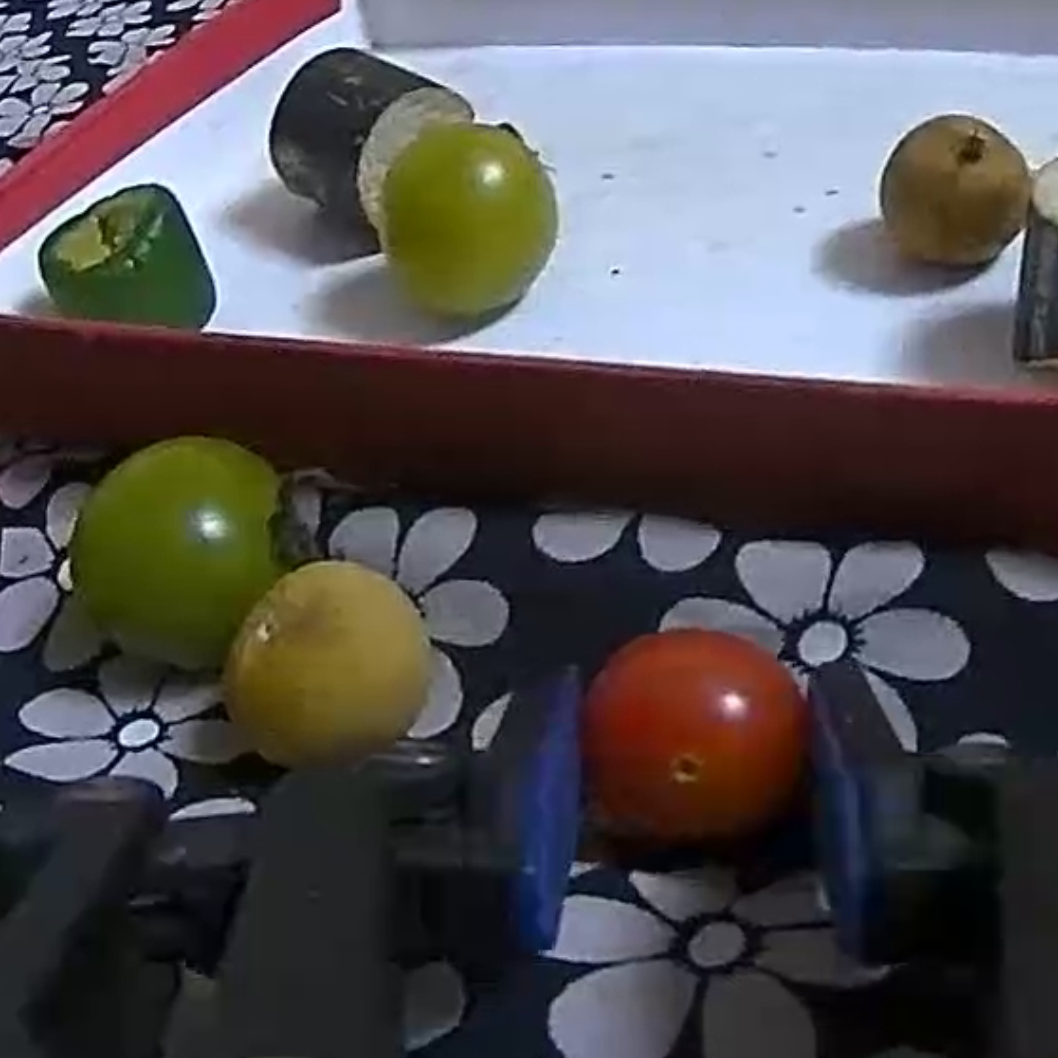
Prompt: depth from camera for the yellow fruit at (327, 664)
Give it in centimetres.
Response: 17 centimetres

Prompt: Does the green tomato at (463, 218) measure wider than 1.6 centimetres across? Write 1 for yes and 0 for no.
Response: 1

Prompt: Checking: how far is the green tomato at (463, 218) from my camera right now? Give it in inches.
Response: 10 inches

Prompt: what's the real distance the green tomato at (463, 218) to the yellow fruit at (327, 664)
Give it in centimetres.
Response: 10 centimetres

